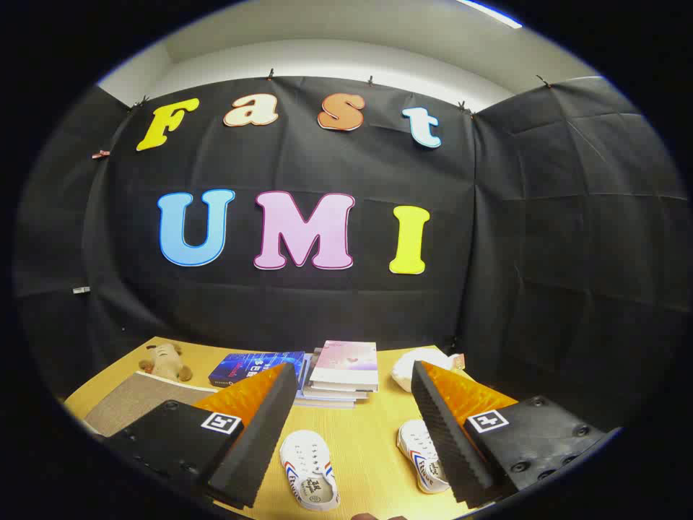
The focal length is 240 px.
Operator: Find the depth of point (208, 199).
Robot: 77.6 centimetres
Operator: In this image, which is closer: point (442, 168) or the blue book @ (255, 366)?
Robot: The blue book @ (255, 366)
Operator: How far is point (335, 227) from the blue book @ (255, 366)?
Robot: 59.9 centimetres
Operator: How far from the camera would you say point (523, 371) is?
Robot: 68.1 centimetres
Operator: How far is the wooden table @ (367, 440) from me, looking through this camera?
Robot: 34.8 centimetres
